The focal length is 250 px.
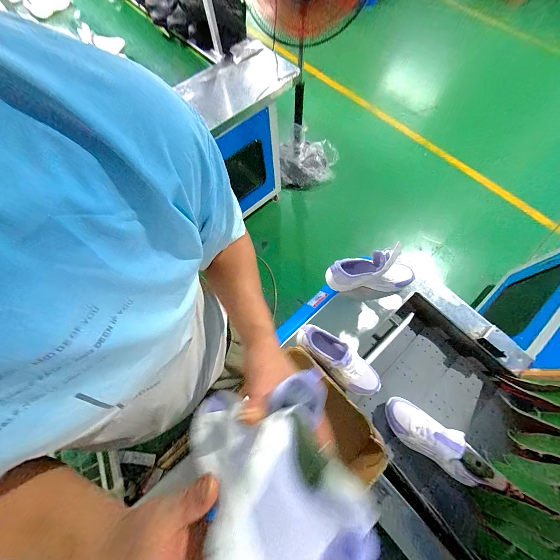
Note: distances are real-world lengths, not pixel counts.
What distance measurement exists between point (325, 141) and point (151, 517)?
2025 millimetres

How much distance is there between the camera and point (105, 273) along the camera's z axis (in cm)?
17.8

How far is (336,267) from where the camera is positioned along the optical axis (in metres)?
0.702

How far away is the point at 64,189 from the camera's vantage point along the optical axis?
141mm

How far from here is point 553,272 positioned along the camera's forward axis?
41.96 inches

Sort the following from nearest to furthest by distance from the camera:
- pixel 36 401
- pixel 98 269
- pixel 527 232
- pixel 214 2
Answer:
pixel 98 269
pixel 36 401
pixel 214 2
pixel 527 232

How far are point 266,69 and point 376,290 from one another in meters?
1.199

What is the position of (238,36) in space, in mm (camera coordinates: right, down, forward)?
(-195, -1132, 1158)

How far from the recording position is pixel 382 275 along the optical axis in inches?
27.18

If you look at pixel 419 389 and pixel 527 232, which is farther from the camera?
pixel 527 232

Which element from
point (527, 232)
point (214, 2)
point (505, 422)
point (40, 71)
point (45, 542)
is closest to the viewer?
point (40, 71)

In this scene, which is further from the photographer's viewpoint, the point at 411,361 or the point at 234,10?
the point at 234,10

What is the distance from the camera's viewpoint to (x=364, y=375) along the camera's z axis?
648mm

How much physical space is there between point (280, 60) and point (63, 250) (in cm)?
143.4

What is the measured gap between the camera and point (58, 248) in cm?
14.8

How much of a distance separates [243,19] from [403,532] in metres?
1.950

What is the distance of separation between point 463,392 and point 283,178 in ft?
5.430

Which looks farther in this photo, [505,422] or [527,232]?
[527,232]

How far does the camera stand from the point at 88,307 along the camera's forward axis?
0.580 ft

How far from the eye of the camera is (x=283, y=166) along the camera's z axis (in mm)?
1809

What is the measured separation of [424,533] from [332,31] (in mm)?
1669

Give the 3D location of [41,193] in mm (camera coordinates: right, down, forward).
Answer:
(-127, -46, 133)

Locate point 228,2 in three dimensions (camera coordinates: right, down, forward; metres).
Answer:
(-0.229, -1.237, 1.109)
